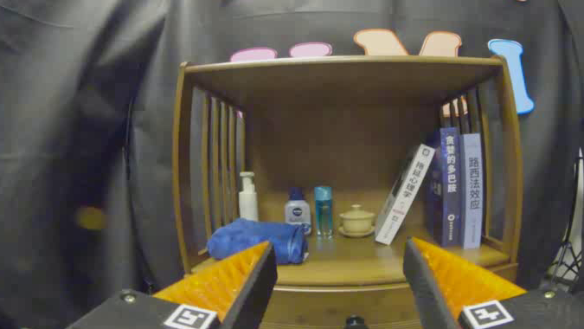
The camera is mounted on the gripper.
Prompt: nearer the camera? point column 394, row 171 or the countertop at column 371, row 261
Response: the countertop at column 371, row 261

Prompt: From this vantage point, how far off is point column 334, row 22 (mm)? No need to be exact. Spell it out.
Response: eight hundred thirty-seven millimetres

Prompt: i need the depth for point column 386, row 130
Use mm. No need to be exact. Spell it out.
Response: seven hundred twenty-four millimetres

Prompt: Can you tell how far point column 460, row 62 is from the camera (mm)? No need to be exact. Spell it out.
Response: three hundred eighty-one millimetres

Prompt: Point column 515, row 77 is how far from the camera (mm)? No need to be exact. Spell it out.
Response: seven hundred eighteen millimetres

